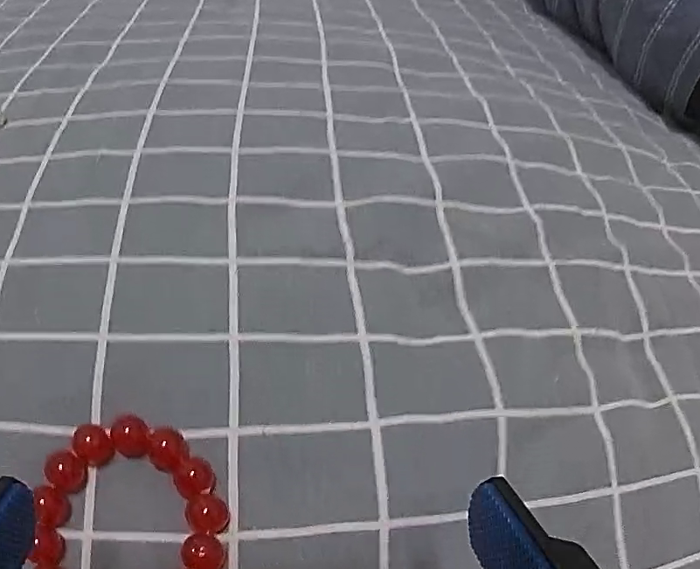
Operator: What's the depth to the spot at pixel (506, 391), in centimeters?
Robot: 20.5 cm.
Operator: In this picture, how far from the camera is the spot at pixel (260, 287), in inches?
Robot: 8.5 in.
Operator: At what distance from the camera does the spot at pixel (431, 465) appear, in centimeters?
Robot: 18.2 cm.
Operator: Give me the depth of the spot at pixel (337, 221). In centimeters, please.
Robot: 24.5 cm.
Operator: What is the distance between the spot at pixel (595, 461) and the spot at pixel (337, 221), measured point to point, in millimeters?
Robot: 152 mm.
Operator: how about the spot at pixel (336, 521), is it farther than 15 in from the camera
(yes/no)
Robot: No.
